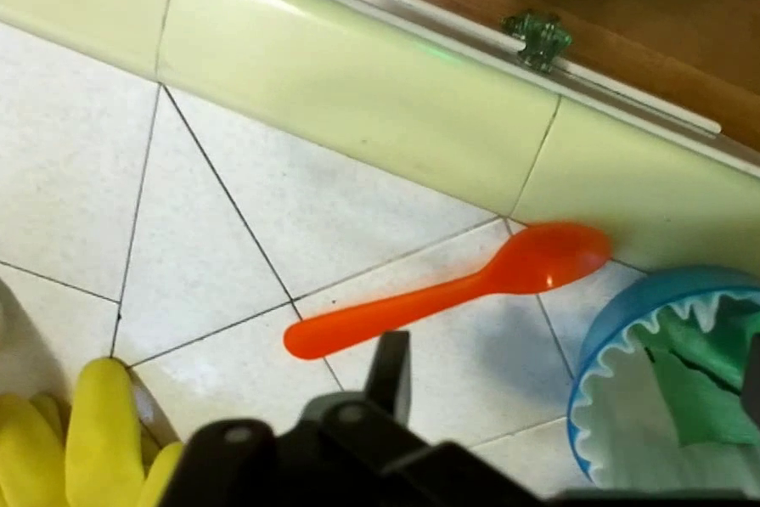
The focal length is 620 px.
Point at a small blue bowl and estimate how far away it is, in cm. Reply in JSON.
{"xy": [618, 313], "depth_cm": 25.4}
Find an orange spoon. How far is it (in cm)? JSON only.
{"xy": [454, 299], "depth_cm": 28.6}
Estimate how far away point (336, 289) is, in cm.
29.0
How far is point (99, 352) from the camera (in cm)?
31.0
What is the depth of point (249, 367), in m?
0.31
